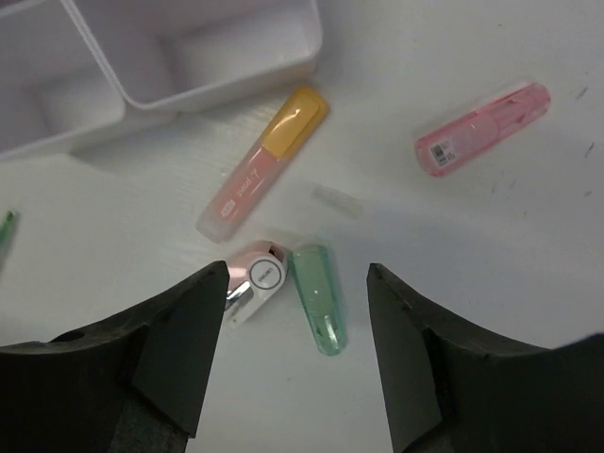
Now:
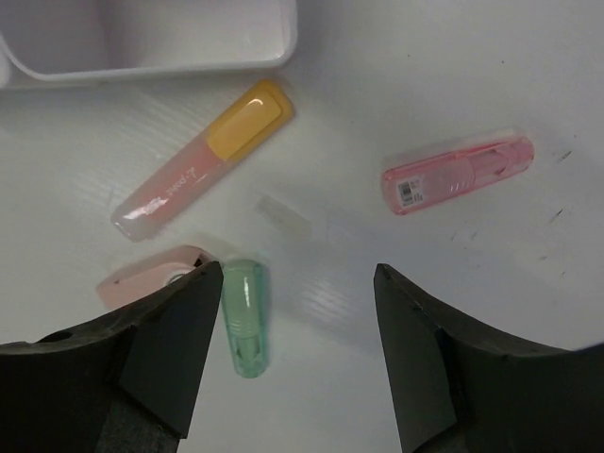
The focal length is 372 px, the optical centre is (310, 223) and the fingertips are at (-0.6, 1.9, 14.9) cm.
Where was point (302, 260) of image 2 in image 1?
[359, 236]
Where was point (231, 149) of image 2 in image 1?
[284, 146]
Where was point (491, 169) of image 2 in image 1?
[512, 118]
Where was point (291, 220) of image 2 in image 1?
[343, 201]
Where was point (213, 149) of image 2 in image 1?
[269, 149]
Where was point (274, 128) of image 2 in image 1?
[315, 124]
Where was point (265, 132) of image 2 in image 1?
[308, 127]
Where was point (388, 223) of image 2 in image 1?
[428, 186]
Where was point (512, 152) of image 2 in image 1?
[529, 99]
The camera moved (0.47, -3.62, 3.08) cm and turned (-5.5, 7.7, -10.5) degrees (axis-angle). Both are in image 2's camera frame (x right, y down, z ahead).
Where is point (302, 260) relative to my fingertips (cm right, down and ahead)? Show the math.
Same point in image 1: (359, 236)
Lens distortion: small
Corrected for the turn = (359, 236) rotated by (5.5, -7.7, 10.5) degrees = (309, 205)
Disparity in y = 205 - 260 = -55 px
Pixels from centre = 205 - 223 = -18 px
Depth = (focal length * move down - pixels from centre * move ahead) / disparity = (372 * (-3.62) - (-18) * 3.08) / (-55) = (-1346.64 - (-55.44)) / (-55) = -1291.2 / (-55) = 23.5 cm
Right of the camera = (x - centre x) * depth / focal length = (302 - 310) * 23.5 / 372 = -0.5 cm
Down from the camera = (y - centre y) * depth / focal length = (260 - 223) * 23.5 / 372 = 2.3 cm
From the fingertips = (right, down, depth) - fingertips = (-0.5, 2.3, 23.5) - (-0.6, 1.9, 14.9) = (0.1, 0.4, 8.6) cm
Between the fingers? no
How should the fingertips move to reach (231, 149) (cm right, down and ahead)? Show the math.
Same point in image 1: (284, 146)
Lens distortion: small
Corrected for the turn = (284, 146) rotated by (5.5, -7.7, 10.5) degrees = (250, 98)
Disparity in y = 98 - 149 = -51 px
Pixels from centre = 98 - 223 = -125 px
Depth = (focal length * move down - pixels from centre * move ahead) / disparity = (372 * (-3.62) - (-125) * 3.08) / (-51) = (-1346.64 - (-385)) / (-51) = -961.64 / (-51) = 18.9 cm
Right of the camera = (x - centre x) * depth / focal length = (231 - 310) * 18.9 / 372 = -4.0 cm
Down from the camera = (y - centre y) * depth / focal length = (149 - 223) * 18.9 / 372 = -3.8 cm
From the fingertips = (right, down, depth) - fingertips = (-4.0, -3.8, 18.9) - (-0.6, 1.9, 14.9) = (-3.4, -5.7, 4.0) cm
Between the fingers? no
